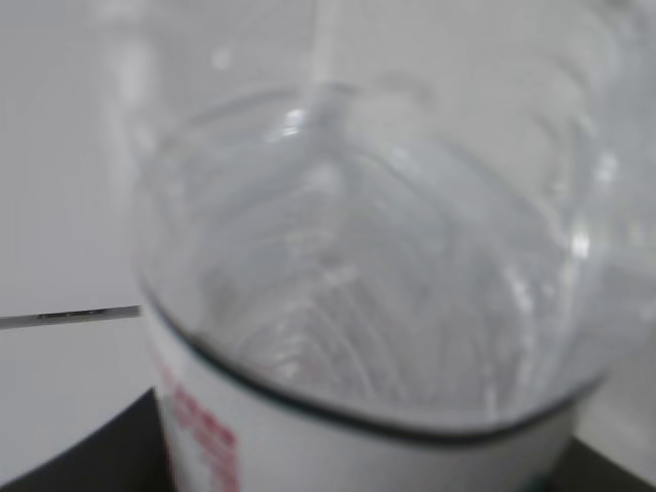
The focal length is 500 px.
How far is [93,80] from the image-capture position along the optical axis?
327 mm

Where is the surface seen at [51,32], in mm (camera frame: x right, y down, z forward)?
(-172, -123, 318)

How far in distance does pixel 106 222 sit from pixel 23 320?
0.263 feet

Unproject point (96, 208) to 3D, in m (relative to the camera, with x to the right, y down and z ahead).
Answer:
(-0.151, -0.013, 0.331)

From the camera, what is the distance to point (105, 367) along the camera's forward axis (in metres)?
0.34

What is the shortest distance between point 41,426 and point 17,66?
0.749ft

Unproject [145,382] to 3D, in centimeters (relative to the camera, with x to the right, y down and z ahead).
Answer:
(-12.4, 10.5, 34.5)

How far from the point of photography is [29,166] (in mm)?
318

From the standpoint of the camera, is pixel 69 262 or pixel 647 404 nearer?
pixel 647 404

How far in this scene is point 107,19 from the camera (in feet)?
1.08

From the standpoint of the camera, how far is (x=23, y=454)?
0.33m

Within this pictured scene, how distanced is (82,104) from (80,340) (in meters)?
0.15

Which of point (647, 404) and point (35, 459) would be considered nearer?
point (647, 404)

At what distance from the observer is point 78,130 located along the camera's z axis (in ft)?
1.07

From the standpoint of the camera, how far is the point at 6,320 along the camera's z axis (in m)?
0.32

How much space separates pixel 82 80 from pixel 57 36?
0.03 metres

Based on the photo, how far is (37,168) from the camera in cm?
31.9

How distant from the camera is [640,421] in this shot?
20.0cm

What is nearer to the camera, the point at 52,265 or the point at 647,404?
the point at 647,404

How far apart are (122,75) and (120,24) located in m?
0.03
